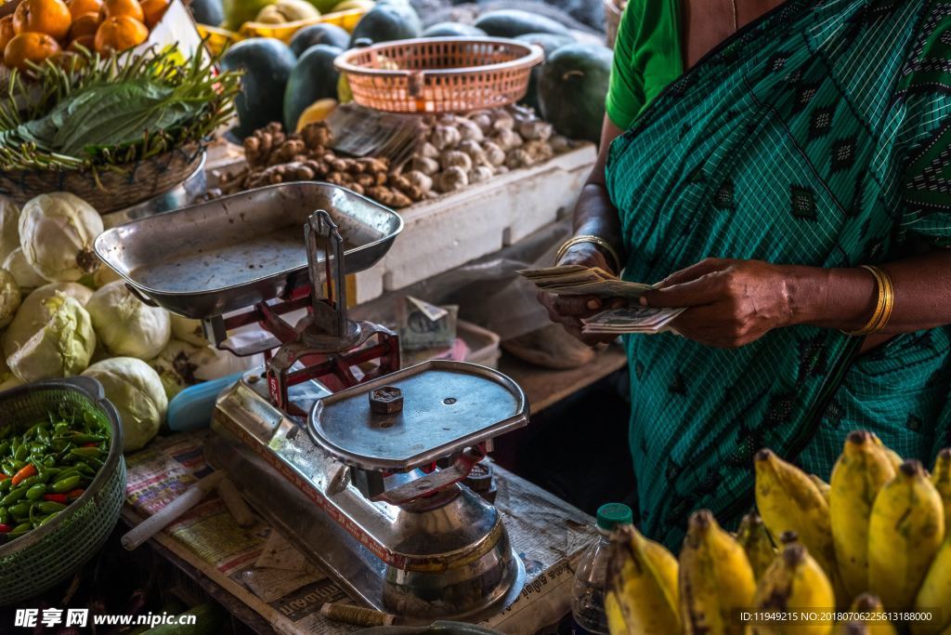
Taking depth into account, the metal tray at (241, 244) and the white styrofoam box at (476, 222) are 0.58 m apart.
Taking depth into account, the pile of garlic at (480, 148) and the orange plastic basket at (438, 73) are 0.14 m apart.
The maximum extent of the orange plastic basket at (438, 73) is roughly 0.30 m.
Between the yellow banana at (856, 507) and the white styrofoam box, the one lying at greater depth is the white styrofoam box.
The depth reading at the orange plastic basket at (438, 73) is 1.94 m.
